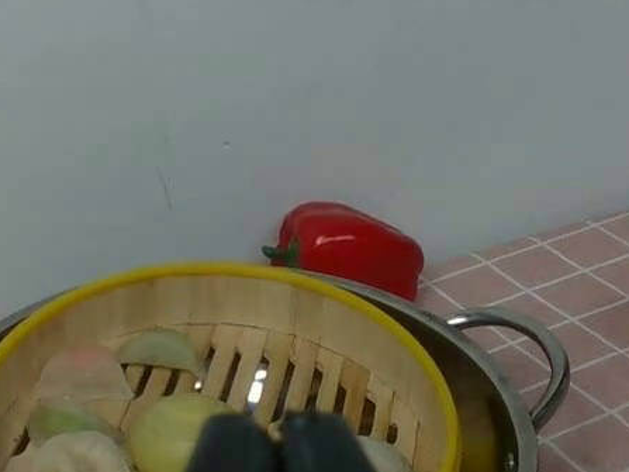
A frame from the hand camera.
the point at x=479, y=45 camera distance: 77 cm
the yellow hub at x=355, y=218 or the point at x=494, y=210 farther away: no yellow hub visible
